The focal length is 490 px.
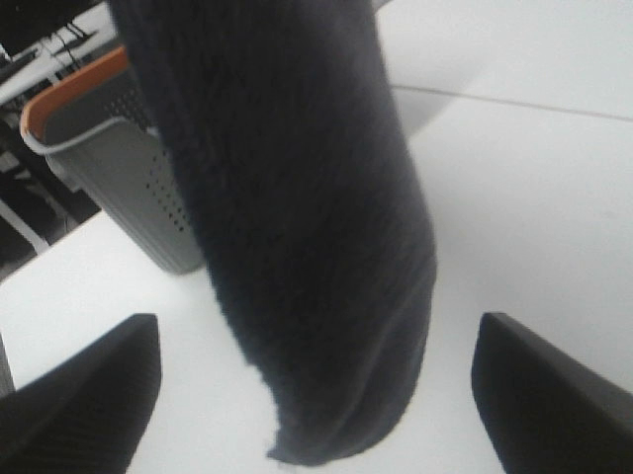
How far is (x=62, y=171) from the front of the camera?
1.457 feet

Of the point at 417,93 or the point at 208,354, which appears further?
the point at 417,93

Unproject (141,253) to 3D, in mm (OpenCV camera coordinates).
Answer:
(-225, 43, 640)

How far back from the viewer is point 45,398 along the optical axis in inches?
3.13

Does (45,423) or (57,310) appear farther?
(57,310)

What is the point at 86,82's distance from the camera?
60.4cm

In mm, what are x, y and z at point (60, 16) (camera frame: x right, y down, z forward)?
(-862, -688, 1685)

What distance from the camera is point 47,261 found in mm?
733

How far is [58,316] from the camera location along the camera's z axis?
609 millimetres

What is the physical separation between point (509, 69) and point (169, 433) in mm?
550

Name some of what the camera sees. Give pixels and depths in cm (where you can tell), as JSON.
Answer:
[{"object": "towel", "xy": [298, 218]}, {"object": "perforated basket", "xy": [110, 168], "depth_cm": 43.8}]

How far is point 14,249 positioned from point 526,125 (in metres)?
1.917

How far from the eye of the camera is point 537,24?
67.2cm

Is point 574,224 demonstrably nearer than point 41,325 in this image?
Yes

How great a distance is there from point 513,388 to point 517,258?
0.328 meters

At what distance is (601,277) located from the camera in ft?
1.190

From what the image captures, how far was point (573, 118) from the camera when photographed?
19.82 inches

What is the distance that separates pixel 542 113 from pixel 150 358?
522mm
